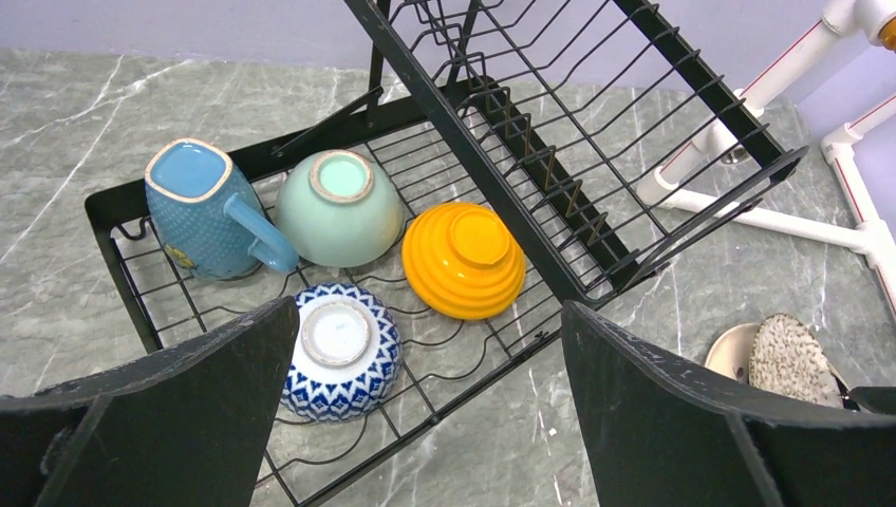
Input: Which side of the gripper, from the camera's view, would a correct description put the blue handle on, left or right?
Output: left
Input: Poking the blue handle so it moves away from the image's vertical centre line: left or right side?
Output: right
